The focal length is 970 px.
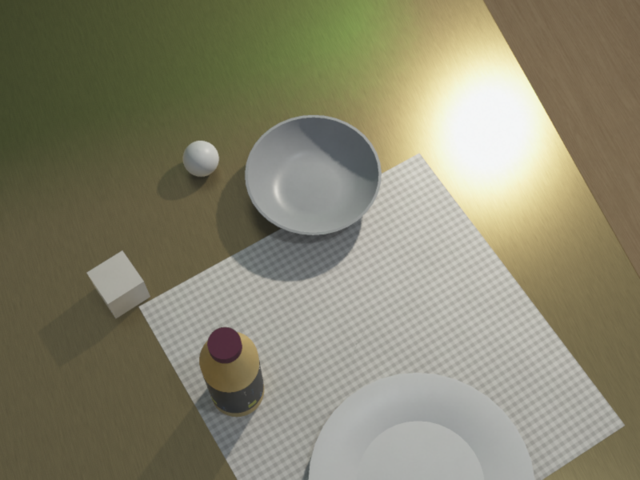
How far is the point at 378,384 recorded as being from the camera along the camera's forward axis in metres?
0.98

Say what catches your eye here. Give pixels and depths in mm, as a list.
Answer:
- ball (201, 158): 1067 mm
- block (118, 284): 999 mm
- bowl (313, 174): 1096 mm
- bottle (232, 372): 877 mm

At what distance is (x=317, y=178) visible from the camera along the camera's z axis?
1.09 meters

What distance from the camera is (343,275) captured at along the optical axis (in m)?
1.05

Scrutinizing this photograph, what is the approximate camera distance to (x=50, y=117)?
1133 mm

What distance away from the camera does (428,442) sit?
0.97m

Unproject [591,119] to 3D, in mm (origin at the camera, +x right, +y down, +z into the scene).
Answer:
(525, -233, 1883)

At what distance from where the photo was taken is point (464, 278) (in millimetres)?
1047

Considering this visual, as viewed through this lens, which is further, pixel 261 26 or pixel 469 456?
pixel 261 26

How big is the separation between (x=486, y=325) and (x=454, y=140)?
226 millimetres

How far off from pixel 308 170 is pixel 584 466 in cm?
43.1

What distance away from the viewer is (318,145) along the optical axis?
1.10m

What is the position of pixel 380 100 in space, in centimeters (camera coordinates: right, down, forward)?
(7.1, -16.4, 114.2)

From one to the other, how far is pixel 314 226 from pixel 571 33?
1120 millimetres

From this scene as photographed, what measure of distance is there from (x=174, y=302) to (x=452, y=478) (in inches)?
13.39

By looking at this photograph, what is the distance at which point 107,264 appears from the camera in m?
1.01

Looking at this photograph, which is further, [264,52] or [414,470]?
[264,52]
